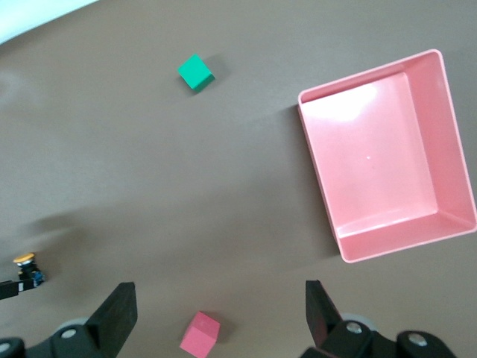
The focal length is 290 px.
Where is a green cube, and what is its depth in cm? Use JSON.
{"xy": [194, 71], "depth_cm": 55.0}
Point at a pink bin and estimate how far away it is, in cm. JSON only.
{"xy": [381, 130], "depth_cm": 58.3}
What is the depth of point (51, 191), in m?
0.66
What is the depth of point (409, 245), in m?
0.52
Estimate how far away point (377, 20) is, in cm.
55.4
